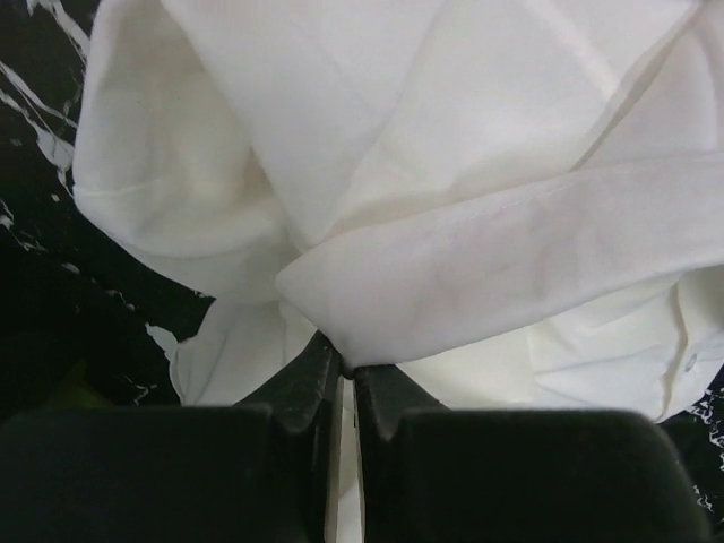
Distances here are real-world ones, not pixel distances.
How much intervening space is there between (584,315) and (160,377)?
0.732ft

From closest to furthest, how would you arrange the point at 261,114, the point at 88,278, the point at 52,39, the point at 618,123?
1. the point at 261,114
2. the point at 618,123
3. the point at 52,39
4. the point at 88,278

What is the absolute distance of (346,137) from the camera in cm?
13.9

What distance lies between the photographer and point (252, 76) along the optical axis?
128 mm

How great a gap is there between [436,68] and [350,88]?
1.23 inches

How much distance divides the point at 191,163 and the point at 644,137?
0.506ft

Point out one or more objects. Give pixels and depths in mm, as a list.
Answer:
- shirt [453,226]: 136 mm

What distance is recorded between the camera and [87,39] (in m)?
0.198

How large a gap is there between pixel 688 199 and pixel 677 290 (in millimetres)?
97

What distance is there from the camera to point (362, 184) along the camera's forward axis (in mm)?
146

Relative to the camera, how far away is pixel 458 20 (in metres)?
0.142

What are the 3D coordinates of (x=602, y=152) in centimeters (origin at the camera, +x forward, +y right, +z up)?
(15.5, 8.8, 4.3)

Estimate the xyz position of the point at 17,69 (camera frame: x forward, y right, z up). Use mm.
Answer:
(200, -153, 93)

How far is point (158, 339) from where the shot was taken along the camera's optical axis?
0.239 meters

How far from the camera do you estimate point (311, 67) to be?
0.429 feet

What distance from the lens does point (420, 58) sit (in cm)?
14.2

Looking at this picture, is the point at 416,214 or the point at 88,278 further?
the point at 88,278

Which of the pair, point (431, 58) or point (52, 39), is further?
point (52, 39)
